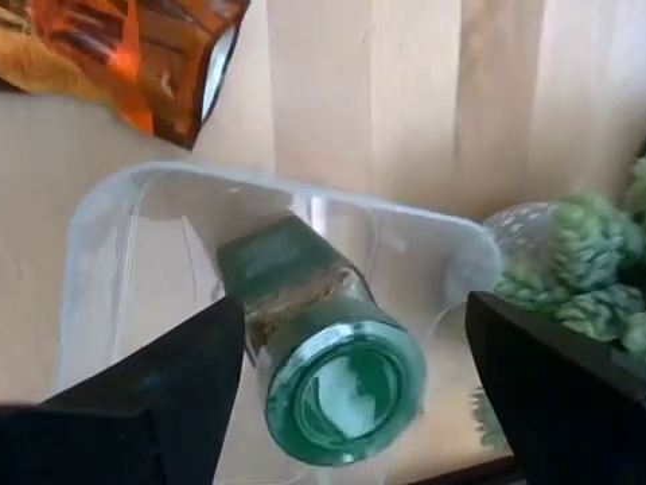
Depth to the green-lidded jar at [330, 364], please. I need it in millimeters. -> 109 mm
Depth to the spot at [638, 150], please. I need it in millimeters. -> 264 mm
Depth to the spot at [19, 167], please. I need it in millimeters. -> 169 mm
Depth to the spot at [159, 418], please. I need it in millimeters. -> 61 mm
